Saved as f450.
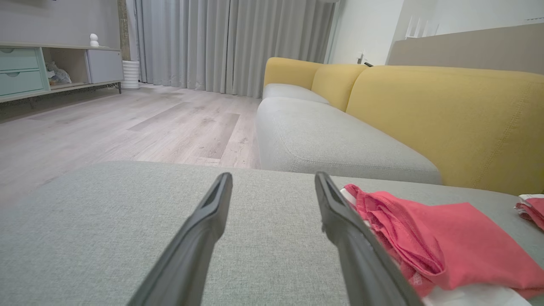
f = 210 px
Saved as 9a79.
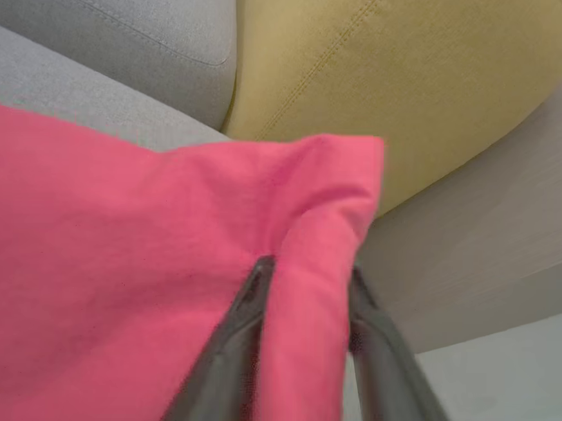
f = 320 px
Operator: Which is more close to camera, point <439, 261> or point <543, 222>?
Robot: Point <543, 222>.
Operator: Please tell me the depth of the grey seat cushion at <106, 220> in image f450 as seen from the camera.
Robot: About 234 mm.
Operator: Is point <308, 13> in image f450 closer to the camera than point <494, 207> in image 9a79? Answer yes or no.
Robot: No.
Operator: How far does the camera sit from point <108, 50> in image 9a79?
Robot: About 378 mm.
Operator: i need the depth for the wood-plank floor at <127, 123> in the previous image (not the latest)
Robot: About 1574 mm.
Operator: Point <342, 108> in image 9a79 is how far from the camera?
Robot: About 380 mm.
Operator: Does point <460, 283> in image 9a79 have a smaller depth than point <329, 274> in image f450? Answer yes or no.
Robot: No.
